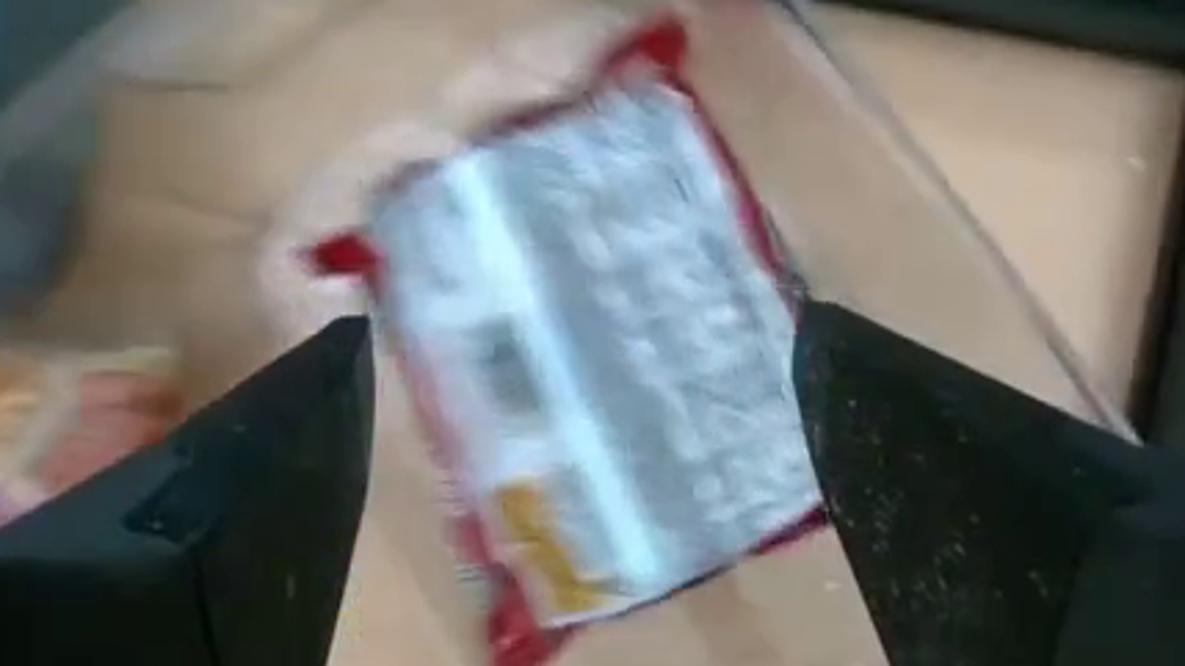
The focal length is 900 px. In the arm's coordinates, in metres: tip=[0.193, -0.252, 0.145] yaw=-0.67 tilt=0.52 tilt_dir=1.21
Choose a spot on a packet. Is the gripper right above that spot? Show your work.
Packet: at (564, 255)
Spot straight below the gripper: (620, 353)
Error right in the picture ≈ -0.013 m
Error up in the picture ≈ 0.025 m
Picture right, in the arm's axes = (cos(yaw), sin(yaw)) = (cos(-0.67), sin(-0.67)) = (0.784, -0.621)
Picture up, in the arm's axes = (-sin(yaw), cos(yaw)) = (0.621, 0.784)
Move = error right × picture right + error up × picture up = -0.013 × (0.784, -0.621) + 0.025 × (0.621, 0.784) = (0.005, 0.028) m
New position = tip + move = (0.193, -0.252) + (0.005, 0.028) = (0.198, -0.224) m
Distance to move = √(0.005² + 0.028²) = 0.028 m
Lined up (within 0.02 m)? 0.028 ≥ 0.02, so no
